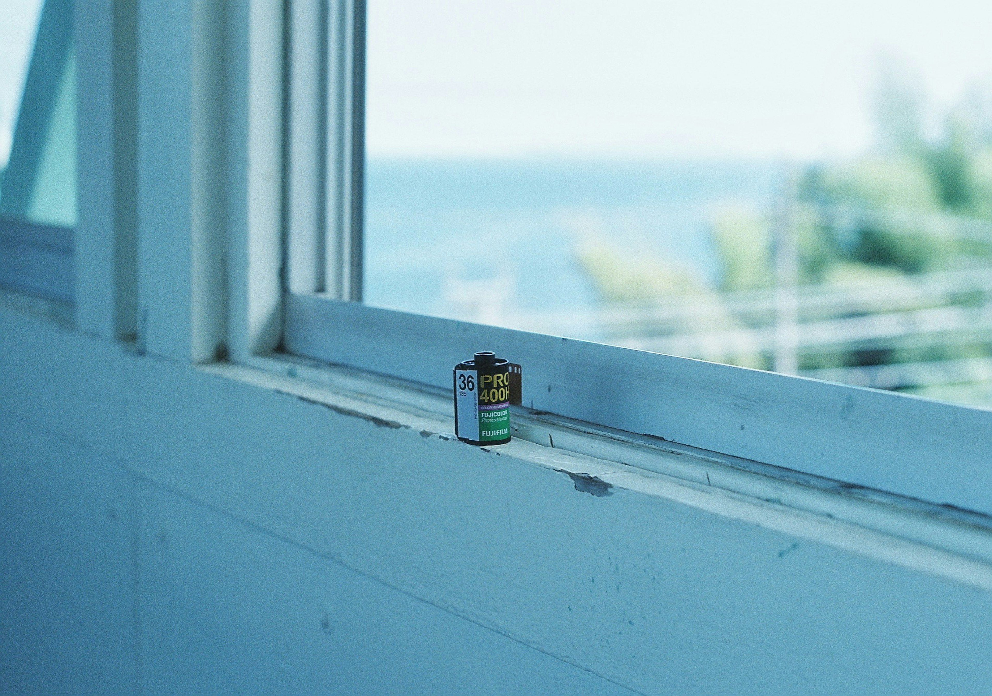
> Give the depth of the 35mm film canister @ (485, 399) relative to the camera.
approx. 71.5 cm
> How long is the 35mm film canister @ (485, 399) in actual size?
approx. 4.8 cm
